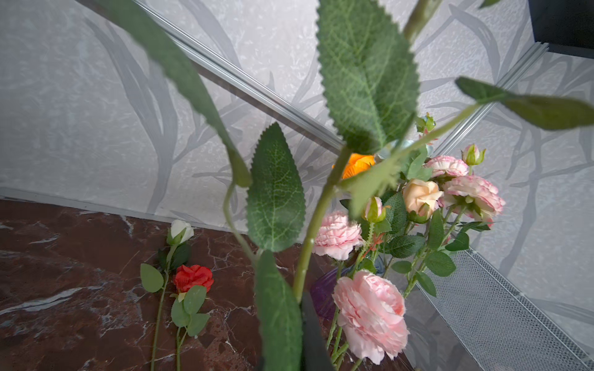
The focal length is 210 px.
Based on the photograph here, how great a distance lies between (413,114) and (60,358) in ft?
1.615

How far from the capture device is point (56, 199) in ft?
1.407

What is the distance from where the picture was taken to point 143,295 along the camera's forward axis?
0.394m

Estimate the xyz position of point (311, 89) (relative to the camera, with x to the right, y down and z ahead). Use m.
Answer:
(0.037, -0.219, 0.511)

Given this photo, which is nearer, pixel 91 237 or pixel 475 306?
pixel 91 237

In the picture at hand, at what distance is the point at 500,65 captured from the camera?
2.198ft

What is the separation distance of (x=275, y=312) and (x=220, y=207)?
60.0 centimetres

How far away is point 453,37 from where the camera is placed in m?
0.556

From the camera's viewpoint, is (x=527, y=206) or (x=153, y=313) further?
(x=527, y=206)

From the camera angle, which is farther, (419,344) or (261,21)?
(419,344)

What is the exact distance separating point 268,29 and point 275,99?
0.396 ft

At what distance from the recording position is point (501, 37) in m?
0.608

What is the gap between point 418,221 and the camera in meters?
0.286

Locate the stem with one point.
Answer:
(316,218)

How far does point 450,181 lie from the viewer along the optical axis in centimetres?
32.4

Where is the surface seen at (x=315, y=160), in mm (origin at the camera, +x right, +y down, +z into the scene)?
(60, -70, 646)

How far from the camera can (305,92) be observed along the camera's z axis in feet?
1.673
